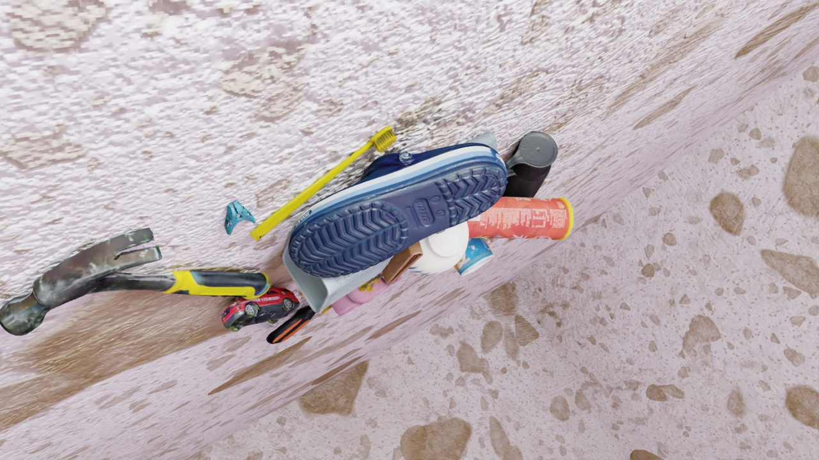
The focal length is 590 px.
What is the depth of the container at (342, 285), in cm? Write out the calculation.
Edges: (282, 252), (385, 267)
Real size parallel to the image plane ≈ 13.2 cm
Size in the image = √((385 - 282)² + (267 - 252)²) = 104 px
Distance from the camera = focal length × real size / size in the image = 590 × 13.2 / 104 = 74.9 cm
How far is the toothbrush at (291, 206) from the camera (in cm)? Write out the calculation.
Edges: (254, 239), (393, 132)
Real size parallel to the image plane ≈ 18.0 cm
Size in the image = √((393 - 254)² + (239 - 132)²) = 175 px
Distance from the camera = focal length × real size / size in the image = 590 × 18.0 / 175 = 60.7 cm
